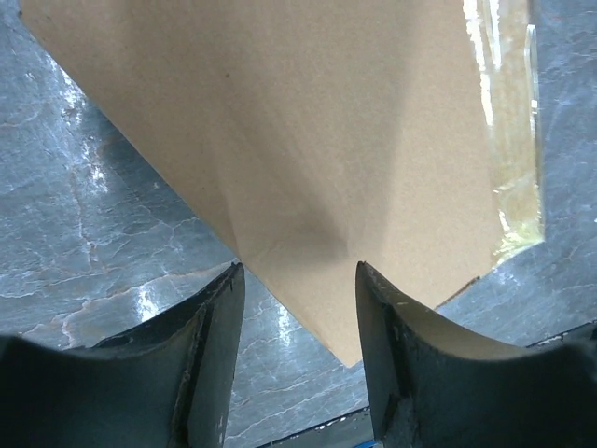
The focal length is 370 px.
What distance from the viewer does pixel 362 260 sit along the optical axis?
15.8cm

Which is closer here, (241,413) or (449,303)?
(241,413)

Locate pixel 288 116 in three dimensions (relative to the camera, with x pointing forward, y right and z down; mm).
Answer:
(114, -5, -34)

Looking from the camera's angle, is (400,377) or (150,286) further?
(150,286)

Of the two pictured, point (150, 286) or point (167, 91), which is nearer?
point (167, 91)

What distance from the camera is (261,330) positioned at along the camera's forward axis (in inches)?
8.27

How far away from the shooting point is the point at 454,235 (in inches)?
6.74

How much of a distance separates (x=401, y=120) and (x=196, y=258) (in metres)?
0.106

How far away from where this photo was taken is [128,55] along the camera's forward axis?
0.092m

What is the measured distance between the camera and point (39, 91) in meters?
0.114

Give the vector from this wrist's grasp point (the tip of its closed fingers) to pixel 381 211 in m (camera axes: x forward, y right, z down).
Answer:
(-0.002, 0.034, -0.025)

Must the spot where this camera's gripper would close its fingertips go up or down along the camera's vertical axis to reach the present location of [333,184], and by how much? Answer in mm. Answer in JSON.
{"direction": "up", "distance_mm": 34}

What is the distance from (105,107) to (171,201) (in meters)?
0.056

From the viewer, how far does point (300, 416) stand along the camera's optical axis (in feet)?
0.906

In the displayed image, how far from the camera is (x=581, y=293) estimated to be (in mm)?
346

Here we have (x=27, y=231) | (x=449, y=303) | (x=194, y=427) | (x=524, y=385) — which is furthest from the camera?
(x=449, y=303)

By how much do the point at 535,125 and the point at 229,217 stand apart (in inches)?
7.01

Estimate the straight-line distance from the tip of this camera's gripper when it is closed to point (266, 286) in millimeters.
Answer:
14

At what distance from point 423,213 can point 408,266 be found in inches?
1.11

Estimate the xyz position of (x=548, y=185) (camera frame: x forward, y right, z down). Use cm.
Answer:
(23.7, 16.0, -2.6)

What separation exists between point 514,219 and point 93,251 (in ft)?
0.705

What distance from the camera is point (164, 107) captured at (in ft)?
0.332

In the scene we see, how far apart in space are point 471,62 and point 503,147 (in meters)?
0.066

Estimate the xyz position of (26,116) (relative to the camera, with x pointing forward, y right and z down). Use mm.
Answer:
(116, -89, -35)

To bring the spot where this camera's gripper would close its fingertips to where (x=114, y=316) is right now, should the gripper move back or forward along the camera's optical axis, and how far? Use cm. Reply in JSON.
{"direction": "forward", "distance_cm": 1.9}

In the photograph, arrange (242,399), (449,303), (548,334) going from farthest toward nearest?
(548,334) > (449,303) > (242,399)

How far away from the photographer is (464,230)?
17.2cm
